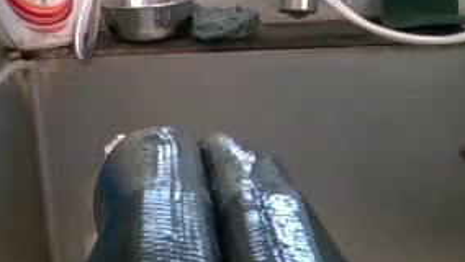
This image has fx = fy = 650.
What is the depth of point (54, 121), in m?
0.593
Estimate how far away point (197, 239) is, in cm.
6.9
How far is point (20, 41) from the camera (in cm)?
56.9
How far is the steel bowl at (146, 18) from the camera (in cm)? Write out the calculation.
Actual span ≈ 7.5 cm
Edge pixels: (103, 18), (189, 18)
Span in pixels = 189 − 103 = 86 px
Depth = focal length × actual span / span in pixels = 650 × 7.5 / 86 = 56.7 cm
